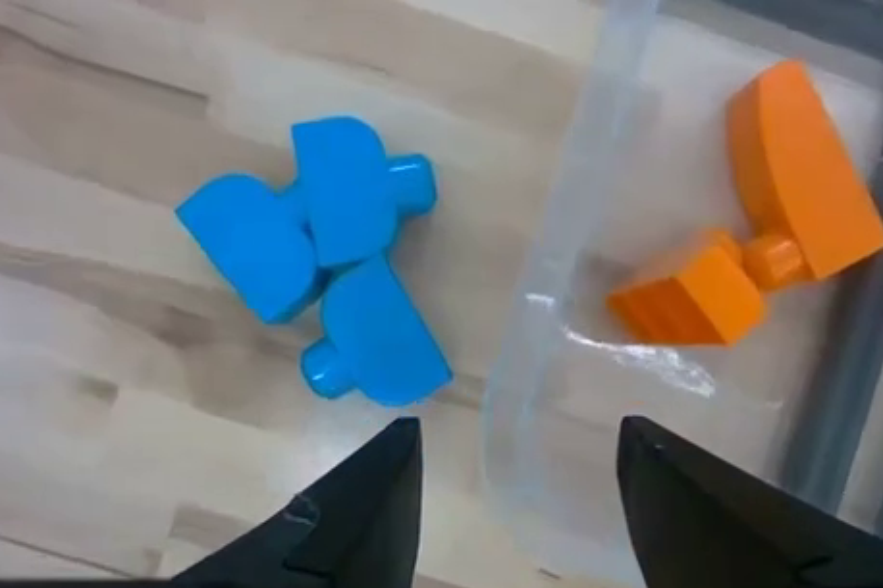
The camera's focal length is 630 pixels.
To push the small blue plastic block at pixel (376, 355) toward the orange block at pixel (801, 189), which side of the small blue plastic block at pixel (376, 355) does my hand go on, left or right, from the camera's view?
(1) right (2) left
2
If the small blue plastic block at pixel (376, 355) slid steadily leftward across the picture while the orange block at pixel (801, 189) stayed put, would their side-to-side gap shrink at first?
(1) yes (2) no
2
